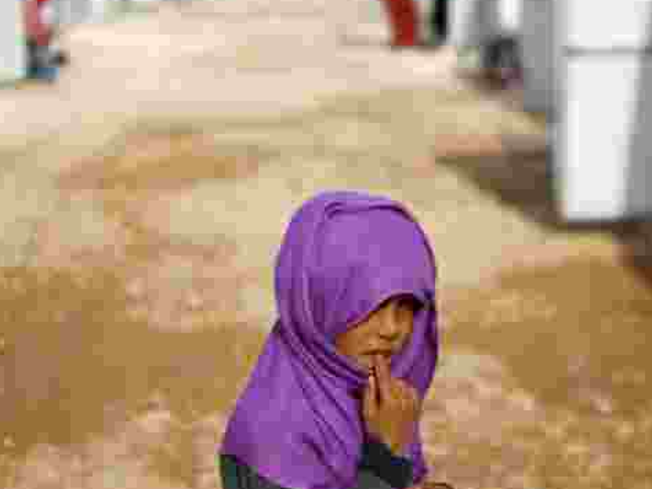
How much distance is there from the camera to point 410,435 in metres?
1.58

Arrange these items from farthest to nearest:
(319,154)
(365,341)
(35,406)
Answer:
(319,154) → (35,406) → (365,341)

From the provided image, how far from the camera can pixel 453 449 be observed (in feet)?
13.2

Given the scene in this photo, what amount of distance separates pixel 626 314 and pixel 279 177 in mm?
3443

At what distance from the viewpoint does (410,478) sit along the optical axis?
169cm

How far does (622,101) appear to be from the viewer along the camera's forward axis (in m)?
6.46

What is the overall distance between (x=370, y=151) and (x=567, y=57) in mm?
3054

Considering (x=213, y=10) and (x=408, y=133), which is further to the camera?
(x=213, y=10)

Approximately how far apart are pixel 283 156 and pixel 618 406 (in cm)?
493

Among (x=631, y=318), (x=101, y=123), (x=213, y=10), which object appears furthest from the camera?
(x=213, y=10)

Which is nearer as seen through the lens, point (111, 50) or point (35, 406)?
point (35, 406)

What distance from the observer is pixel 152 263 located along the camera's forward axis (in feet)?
19.7

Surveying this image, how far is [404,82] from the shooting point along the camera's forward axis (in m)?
13.9

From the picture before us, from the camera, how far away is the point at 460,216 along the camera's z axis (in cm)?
716

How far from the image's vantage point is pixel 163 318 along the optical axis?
204 inches

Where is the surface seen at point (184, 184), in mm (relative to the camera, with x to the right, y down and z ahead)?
(-1151, -495, 7853)

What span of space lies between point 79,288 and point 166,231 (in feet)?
3.74

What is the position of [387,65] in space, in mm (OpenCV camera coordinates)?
(1010, -2945, 15624)

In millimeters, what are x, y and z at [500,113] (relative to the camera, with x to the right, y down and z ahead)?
(2087, -1561, 11366)

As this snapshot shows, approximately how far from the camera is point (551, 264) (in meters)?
6.20

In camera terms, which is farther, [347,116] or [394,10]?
[394,10]

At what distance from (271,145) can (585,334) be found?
4.80 meters

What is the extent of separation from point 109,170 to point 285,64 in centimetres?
793
